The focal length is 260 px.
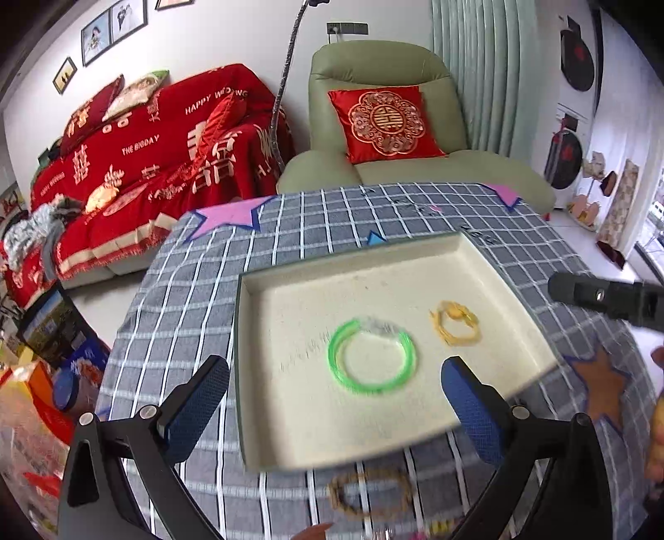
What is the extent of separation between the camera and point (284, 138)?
3.854 ft

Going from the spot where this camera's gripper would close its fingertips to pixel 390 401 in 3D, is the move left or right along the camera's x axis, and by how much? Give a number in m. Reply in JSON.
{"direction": "right", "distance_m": 0.047}

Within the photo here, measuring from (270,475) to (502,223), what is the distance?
1.613 ft

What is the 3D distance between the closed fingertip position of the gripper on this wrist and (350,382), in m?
0.089

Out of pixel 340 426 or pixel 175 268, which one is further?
pixel 175 268

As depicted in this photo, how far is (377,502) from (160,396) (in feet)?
0.747

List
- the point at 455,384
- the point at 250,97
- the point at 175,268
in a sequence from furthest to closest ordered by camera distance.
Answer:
the point at 250,97
the point at 175,268
the point at 455,384

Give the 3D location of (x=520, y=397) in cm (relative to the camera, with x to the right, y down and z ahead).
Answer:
(17.7, 10.8, 17.9)

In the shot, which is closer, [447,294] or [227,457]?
[227,457]

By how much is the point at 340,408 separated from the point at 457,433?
4.04 inches

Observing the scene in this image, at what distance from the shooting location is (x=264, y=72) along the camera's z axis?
1.108 meters

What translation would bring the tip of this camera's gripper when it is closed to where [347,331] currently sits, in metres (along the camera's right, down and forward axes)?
(0.012, 0.010, 0.111)

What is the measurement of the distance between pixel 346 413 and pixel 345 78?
4.144 ft

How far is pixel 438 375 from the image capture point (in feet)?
0.680

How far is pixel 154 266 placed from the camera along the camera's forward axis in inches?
13.72

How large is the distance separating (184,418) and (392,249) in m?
0.275

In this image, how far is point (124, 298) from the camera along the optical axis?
3.283 ft

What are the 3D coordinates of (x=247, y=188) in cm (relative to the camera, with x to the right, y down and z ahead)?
(-29.3, -31.9, 77.8)

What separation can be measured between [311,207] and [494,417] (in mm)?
420

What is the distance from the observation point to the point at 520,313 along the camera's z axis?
0.731 ft

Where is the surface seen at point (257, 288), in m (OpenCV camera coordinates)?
(-0.090, 0.005, 0.287)

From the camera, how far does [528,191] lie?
2.081 feet

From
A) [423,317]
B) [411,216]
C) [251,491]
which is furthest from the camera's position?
[411,216]

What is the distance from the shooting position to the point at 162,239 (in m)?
0.838

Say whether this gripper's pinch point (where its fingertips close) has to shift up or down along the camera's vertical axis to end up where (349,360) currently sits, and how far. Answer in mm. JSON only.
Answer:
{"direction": "down", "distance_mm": 34}

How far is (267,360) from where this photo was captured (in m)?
0.231

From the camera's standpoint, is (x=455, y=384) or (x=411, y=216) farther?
(x=411, y=216)
